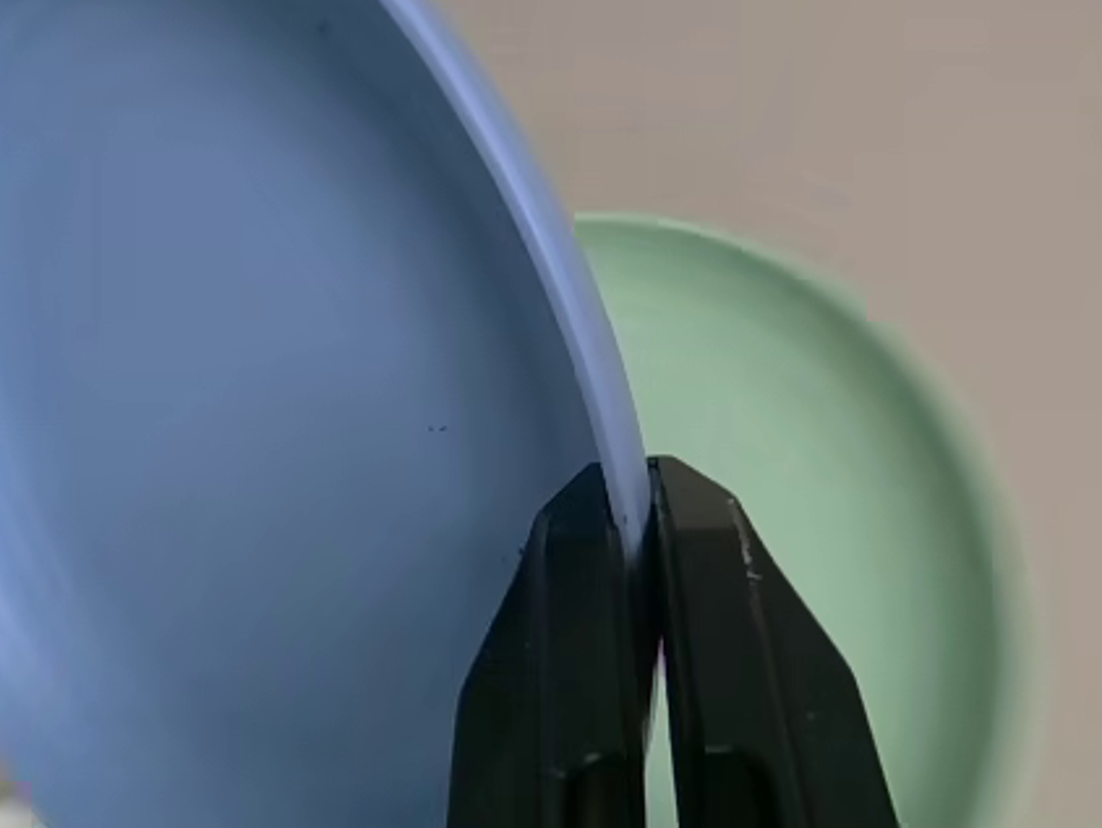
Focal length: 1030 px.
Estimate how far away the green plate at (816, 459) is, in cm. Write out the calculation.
Real span ≈ 14.7 cm
Endpoints: (668, 222), (1009, 769)
Span in pixels = sqrt((1009 - 668)^2 + (769 - 222)^2) = 645 px
Distance = focal length * real span / span in pixels = 1030 * 14.7 / 645 = 23.5 cm
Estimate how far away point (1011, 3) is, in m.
0.28
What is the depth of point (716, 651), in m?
0.09
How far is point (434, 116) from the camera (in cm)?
12.8
